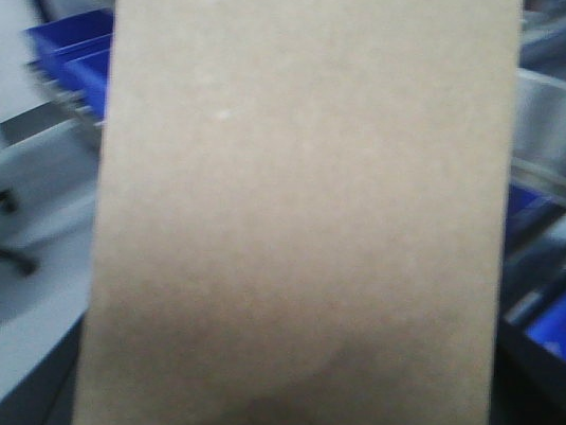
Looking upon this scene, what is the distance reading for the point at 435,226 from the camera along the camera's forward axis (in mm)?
79

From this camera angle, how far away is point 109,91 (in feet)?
0.26

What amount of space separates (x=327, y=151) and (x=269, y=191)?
0.41 inches

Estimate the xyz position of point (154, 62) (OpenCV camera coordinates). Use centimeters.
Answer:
(-2.0, -2.3, 7.8)

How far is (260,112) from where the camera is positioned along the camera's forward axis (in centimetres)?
7.7

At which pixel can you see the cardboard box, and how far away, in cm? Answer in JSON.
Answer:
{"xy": [304, 199], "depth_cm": 7.8}

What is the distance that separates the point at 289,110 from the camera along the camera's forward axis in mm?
77

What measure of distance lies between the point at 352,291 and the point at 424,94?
0.03 m

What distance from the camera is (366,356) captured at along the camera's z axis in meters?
0.08

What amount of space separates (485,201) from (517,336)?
1.02 inches

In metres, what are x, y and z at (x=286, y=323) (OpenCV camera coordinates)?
(0.000, 0.016, 0.077)

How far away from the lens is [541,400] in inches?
2.95

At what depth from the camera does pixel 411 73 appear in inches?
3.05

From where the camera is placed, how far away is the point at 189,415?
7.7 cm
